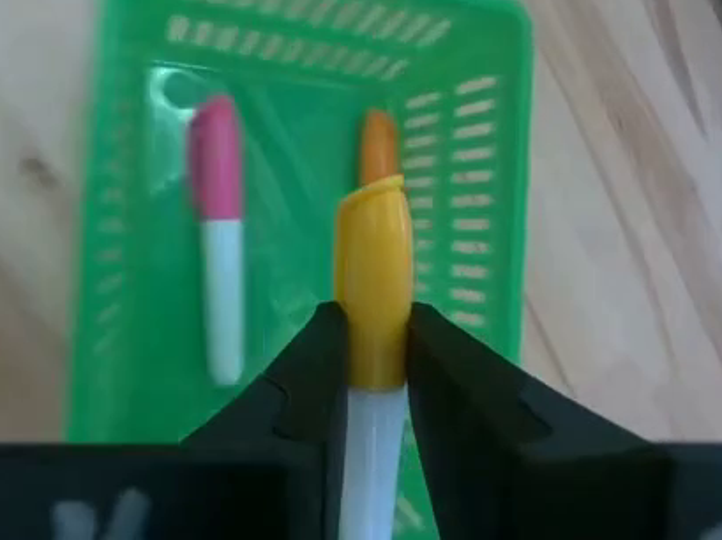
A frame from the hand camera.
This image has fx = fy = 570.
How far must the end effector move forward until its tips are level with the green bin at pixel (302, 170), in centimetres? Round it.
~9 centimetres
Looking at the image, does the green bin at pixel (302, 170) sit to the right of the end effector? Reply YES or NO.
NO
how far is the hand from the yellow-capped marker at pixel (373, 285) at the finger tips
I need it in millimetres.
~15 millimetres
